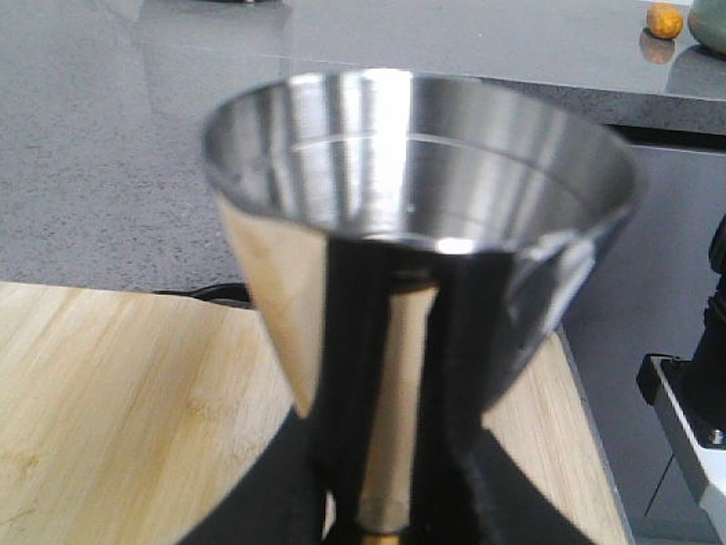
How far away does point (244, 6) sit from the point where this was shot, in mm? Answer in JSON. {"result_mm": 907}
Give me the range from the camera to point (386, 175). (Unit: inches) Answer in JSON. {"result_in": 4.8}
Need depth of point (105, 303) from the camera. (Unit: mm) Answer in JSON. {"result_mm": 311}
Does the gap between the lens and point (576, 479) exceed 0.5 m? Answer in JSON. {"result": false}
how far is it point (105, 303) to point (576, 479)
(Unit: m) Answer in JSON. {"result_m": 0.216}
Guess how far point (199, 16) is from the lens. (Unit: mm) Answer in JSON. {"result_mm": 830}
